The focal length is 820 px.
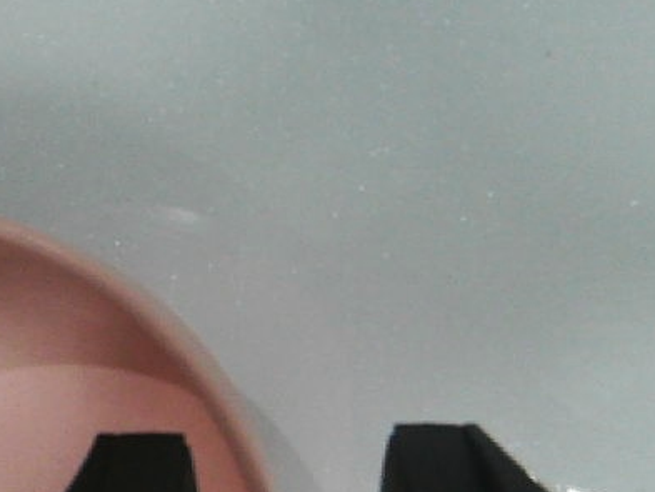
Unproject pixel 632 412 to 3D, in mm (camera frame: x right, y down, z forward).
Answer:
(63, 35, 177)

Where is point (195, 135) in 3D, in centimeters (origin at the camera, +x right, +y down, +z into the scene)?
(-2.8, -2.4, 17.6)

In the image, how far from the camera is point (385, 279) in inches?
7.02

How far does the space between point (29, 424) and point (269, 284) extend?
0.062 metres

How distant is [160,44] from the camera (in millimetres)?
176

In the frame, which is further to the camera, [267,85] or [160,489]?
[267,85]

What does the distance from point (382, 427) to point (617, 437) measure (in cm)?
4.9

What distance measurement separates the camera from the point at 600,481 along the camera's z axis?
0.583 ft

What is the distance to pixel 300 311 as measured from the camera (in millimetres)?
179

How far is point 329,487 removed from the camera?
0.182 metres

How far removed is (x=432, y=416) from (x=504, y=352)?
21 millimetres

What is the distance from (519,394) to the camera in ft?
0.585

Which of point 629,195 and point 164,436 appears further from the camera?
point 629,195

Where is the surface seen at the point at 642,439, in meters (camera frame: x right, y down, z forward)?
(0.065, 0.040, 0.177)

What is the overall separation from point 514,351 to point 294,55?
0.078 m

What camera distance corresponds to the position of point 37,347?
0.171m

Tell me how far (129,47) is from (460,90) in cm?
7.1

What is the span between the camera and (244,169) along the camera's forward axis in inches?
6.95

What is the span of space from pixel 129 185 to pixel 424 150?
6.4 centimetres

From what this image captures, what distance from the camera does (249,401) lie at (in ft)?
0.595

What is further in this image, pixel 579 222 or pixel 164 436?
pixel 579 222
